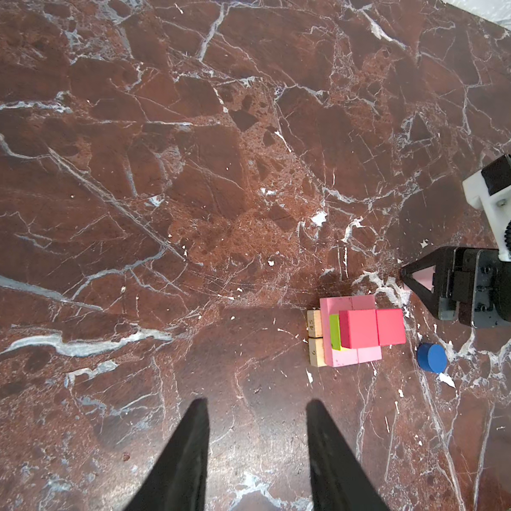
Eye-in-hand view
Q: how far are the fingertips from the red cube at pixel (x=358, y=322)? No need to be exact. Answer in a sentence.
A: From the end effector fingertips to the red cube at pixel (x=358, y=322) it is 18 centimetres.
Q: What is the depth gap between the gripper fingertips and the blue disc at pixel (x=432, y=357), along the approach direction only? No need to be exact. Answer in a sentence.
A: The remaining forward travel before the fingers are even with the blue disc at pixel (x=432, y=357) is 18 centimetres.
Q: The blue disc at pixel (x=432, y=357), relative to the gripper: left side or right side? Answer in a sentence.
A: The lateral correction needed for the blue disc at pixel (x=432, y=357) is to the right.
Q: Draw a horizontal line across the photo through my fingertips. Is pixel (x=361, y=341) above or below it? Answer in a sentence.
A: In the photo, pixel (x=361, y=341) is above the fingertips.
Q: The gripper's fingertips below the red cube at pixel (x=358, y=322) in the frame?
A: Yes.
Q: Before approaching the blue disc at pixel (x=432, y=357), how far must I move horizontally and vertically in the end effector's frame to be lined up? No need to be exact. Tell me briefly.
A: You'd move 20 centimetres right and 16 centimetres down.
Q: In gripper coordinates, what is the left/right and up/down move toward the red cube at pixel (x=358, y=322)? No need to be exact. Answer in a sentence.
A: It's 9 centimetres right and 7 centimetres down in the gripper's frame.
